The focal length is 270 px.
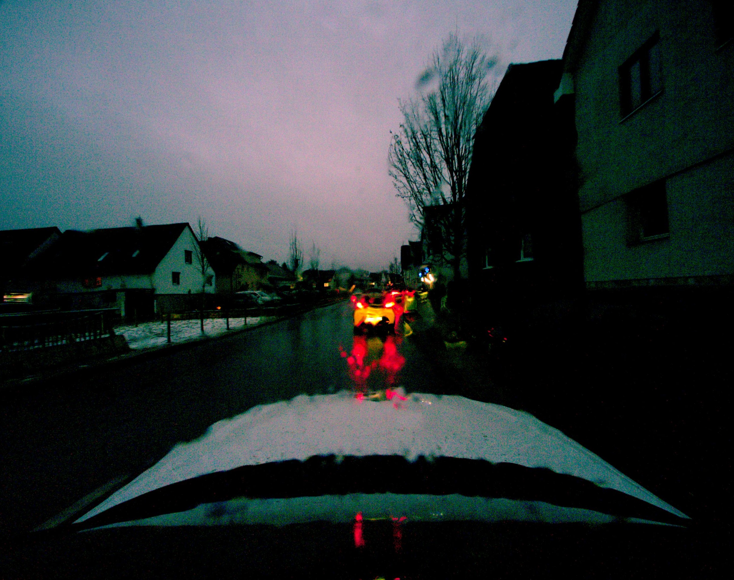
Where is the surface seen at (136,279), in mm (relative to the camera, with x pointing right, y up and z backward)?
(-22162, 790, -25846)

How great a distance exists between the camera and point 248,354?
6887mm

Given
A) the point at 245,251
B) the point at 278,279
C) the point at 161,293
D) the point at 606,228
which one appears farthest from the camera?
the point at 278,279

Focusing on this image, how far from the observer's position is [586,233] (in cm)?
760

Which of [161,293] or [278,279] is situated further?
[278,279]

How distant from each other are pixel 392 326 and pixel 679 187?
814 centimetres

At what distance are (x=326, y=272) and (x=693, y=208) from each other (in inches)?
2700

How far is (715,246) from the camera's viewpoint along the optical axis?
4584 mm

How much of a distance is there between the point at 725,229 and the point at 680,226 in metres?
0.73

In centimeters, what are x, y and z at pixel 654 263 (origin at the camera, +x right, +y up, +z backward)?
(583, 50, -566)

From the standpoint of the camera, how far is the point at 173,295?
27.6 m

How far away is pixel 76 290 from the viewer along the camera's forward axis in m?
26.5

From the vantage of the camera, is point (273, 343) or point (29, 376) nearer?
point (29, 376)

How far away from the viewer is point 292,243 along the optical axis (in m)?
23.5

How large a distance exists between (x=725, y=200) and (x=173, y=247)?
35069 millimetres

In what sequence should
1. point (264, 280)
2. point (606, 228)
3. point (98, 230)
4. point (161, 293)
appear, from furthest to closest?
point (264, 280), point (98, 230), point (161, 293), point (606, 228)

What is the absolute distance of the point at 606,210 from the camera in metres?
6.82

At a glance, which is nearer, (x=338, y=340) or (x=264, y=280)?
(x=338, y=340)

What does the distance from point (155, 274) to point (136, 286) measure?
2071 mm

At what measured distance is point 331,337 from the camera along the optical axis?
360 inches

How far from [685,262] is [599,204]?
103 inches

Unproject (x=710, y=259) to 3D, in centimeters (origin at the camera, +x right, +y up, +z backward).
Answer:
(576, 49, -468)

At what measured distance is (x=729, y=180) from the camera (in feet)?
14.3
